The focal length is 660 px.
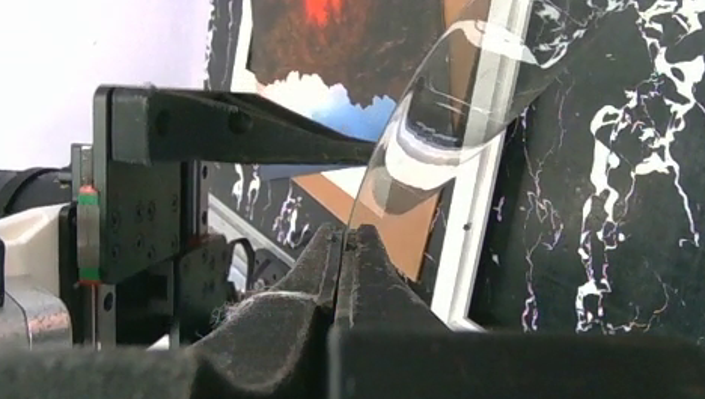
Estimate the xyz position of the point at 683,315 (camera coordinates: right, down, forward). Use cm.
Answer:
(17.4, 6.1, 33.8)

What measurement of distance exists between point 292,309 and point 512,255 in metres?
0.358

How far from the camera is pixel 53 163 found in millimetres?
775

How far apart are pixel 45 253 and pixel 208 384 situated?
167 mm

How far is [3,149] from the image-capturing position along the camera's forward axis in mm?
742

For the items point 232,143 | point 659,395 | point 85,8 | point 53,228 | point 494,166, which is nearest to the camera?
point 659,395

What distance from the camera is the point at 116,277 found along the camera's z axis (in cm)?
20.7

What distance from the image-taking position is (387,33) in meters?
0.514

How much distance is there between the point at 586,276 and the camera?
384mm

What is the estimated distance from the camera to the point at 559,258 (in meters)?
0.400

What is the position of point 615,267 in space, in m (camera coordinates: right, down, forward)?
(0.150, 0.038, 0.369)

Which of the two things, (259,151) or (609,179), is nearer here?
(259,151)

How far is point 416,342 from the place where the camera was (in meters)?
0.036

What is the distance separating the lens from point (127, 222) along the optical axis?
8.29 inches

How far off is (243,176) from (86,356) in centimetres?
72.4

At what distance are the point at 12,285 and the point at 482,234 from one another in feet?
1.023

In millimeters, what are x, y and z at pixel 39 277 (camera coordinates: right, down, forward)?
(-87, 22, 187)

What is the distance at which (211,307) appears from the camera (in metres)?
0.278

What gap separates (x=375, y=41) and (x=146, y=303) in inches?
13.58

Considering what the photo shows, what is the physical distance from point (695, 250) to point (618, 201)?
0.164 feet

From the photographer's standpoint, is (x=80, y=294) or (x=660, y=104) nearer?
(x=80, y=294)

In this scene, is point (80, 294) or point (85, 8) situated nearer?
point (80, 294)

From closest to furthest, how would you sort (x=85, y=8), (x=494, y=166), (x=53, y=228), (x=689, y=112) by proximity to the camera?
(x=53, y=228), (x=689, y=112), (x=494, y=166), (x=85, y=8)
